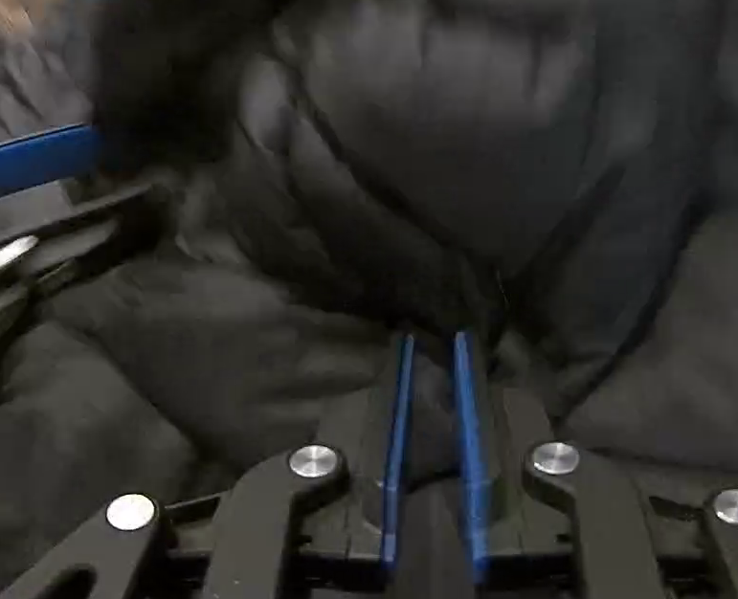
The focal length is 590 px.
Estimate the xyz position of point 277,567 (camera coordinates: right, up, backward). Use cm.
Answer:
(-1.1, -3.1, -6.3)

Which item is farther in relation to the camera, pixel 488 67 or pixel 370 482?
pixel 488 67

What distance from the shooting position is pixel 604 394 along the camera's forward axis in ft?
0.48

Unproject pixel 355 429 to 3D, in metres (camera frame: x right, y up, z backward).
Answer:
(-0.002, -0.021, -0.095)

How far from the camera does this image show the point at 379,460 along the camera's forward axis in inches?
3.38

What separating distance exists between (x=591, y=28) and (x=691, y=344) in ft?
0.29

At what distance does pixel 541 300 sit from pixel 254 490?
107 mm

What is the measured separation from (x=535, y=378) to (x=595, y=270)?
34mm

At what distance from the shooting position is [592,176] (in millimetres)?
148

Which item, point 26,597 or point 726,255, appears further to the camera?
point 726,255

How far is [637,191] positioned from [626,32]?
1.71 inches

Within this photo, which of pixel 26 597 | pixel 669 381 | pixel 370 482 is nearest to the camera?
pixel 26 597

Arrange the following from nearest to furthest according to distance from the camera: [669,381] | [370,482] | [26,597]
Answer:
[26,597] < [370,482] < [669,381]

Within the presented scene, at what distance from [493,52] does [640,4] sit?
42 mm

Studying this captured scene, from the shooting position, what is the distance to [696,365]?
13.7 centimetres

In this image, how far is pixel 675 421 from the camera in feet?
0.44

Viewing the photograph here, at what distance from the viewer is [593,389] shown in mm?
150

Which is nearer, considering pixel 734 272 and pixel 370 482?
pixel 370 482

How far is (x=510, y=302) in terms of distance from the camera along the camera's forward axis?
16.4 cm

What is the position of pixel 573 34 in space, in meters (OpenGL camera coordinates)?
(0.053, 0.068, -0.135)

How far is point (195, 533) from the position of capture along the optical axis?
0.08 metres

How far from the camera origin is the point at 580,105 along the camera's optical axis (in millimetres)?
140
